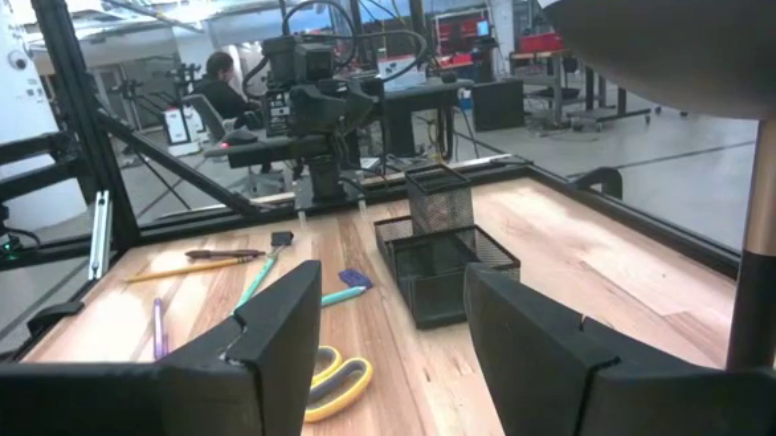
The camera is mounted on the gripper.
the teal pen located at x=350, y=293 left-right relation to gripper = Left
lateral gap from the fingertips to the translucent purple pen located at x=159, y=338 = Left 21.8 centimetres
TCP vertical move in camera frame for the translucent purple pen located at x=159, y=338 = Down
remaining stroke from the fingertips to the teal pen located at x=350, y=293 = 32.0 centimetres
forward reach from the jaw tips to the translucent purple pen located at x=159, y=338 = 28.0 centimetres
